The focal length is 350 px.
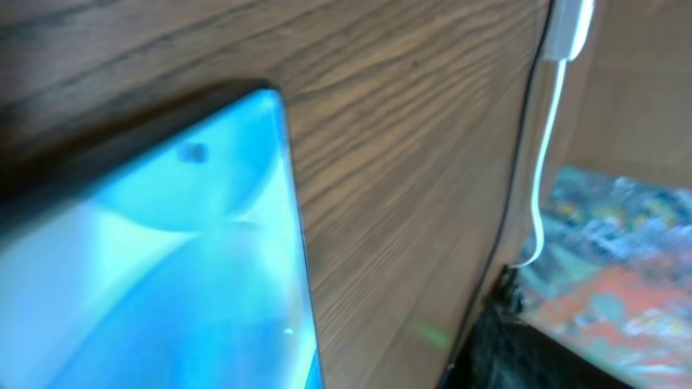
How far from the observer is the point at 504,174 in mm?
338

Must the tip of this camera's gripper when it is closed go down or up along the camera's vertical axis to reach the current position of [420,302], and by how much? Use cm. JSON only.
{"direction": "down", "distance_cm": 4.0}

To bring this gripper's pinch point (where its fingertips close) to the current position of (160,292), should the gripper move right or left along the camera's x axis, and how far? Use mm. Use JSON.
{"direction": "left", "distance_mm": 38}

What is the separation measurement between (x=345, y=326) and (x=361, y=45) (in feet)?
0.402

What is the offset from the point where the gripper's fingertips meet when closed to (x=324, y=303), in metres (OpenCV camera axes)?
(-0.008, 0.011, 0.051)

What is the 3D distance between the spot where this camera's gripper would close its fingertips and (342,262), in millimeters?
52

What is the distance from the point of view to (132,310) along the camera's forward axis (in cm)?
6.9

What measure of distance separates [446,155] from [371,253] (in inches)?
3.12

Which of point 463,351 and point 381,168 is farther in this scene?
point 463,351

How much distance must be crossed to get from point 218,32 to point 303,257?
0.074 m

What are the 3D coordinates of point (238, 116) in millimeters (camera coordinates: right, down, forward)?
(-26, -19, 83)

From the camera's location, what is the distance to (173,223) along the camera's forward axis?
73 millimetres

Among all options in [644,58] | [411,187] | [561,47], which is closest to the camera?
[411,187]

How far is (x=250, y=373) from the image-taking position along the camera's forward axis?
0.109 meters

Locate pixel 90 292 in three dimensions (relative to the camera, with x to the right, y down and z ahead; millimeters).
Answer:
(-45, 17, 61)

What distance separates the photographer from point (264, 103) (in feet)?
0.294

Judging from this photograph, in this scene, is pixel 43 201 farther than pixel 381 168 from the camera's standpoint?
No

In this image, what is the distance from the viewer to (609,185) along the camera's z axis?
0.752m

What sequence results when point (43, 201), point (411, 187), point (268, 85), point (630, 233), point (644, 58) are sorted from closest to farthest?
point (43, 201) < point (268, 85) < point (411, 187) < point (644, 58) < point (630, 233)

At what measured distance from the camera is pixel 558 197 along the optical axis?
0.829 m

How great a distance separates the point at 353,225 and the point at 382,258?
0.128ft

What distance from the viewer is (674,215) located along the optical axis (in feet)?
2.330

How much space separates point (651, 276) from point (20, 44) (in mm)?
1083

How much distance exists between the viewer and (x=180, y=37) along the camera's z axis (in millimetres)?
73

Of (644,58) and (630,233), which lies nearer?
(644,58)

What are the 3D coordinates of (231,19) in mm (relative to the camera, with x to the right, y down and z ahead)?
(-27, -40, 81)

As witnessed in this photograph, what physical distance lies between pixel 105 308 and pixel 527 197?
1.629 feet
